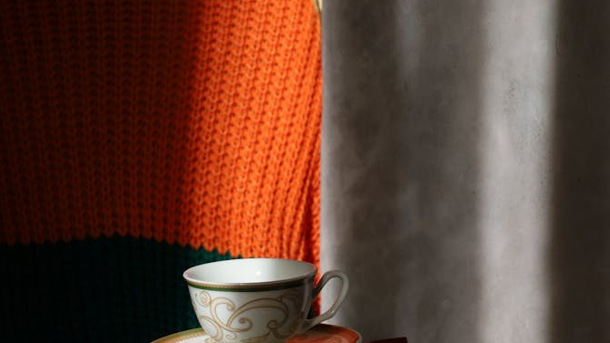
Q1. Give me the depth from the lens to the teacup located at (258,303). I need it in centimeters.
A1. Looking through the camera, the teacup located at (258,303) is about 107.5 centimeters away.

